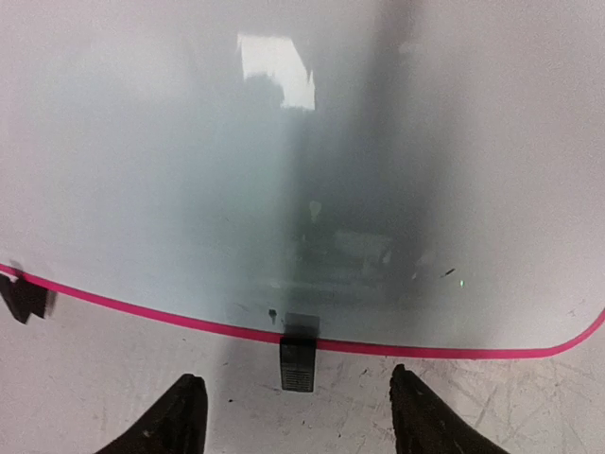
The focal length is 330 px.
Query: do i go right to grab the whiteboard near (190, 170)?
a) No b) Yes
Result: a)
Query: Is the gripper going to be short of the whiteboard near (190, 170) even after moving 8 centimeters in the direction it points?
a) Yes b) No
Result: b)
